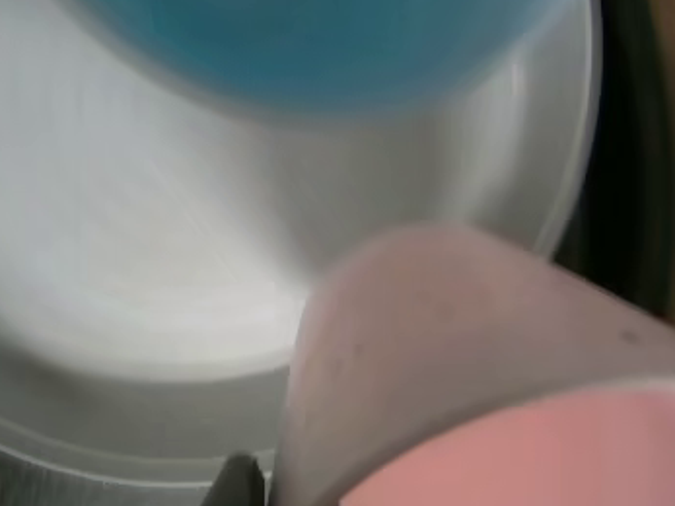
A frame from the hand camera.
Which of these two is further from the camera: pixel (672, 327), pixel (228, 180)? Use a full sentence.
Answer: Comparing how far pixel (672, 327) and pixel (228, 180) are from the camera, the farther is pixel (672, 327).
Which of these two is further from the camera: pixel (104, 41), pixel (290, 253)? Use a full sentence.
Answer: Comparing how far pixel (104, 41) and pixel (290, 253) are from the camera, the farther is pixel (290, 253).
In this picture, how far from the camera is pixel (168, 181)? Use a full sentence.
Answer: Pixel (168, 181) has a depth from the camera of 0.156 meters.
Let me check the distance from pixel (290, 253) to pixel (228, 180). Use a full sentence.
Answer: The direct distance between pixel (290, 253) and pixel (228, 180) works out to 0.026 meters.
